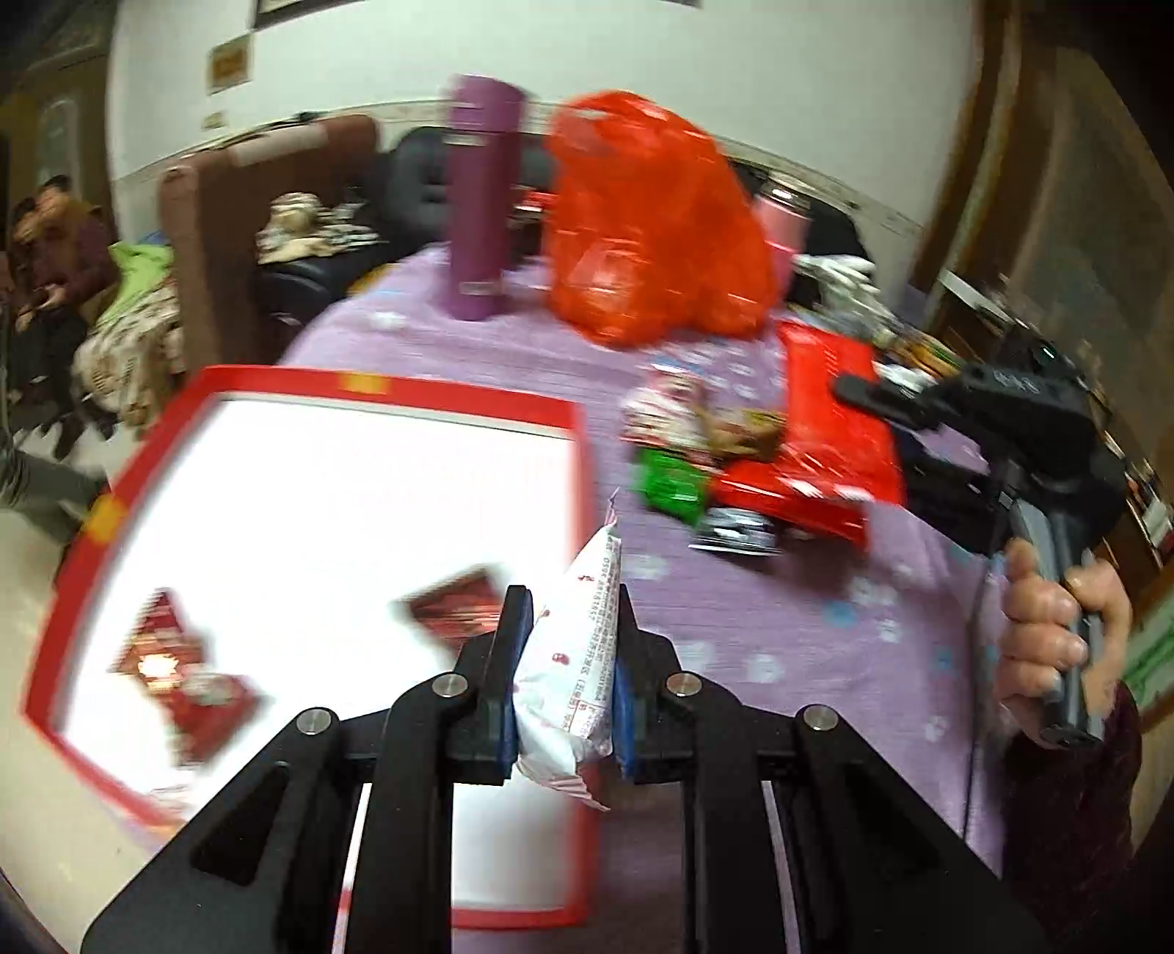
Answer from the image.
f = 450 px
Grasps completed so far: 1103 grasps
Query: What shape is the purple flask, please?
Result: The purple flask is a tall cylinder.
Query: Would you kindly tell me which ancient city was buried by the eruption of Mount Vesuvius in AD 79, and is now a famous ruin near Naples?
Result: That city was Pompeii.
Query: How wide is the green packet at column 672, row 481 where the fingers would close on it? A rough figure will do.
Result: 5 centimetres
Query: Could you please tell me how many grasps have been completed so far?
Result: So far, 1103 grasps have been completed.
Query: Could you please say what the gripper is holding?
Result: A small white wrapped packet.
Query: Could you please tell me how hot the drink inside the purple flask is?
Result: I'm sorry, but I can't tell the temperature of anything inside the flask from a photo.
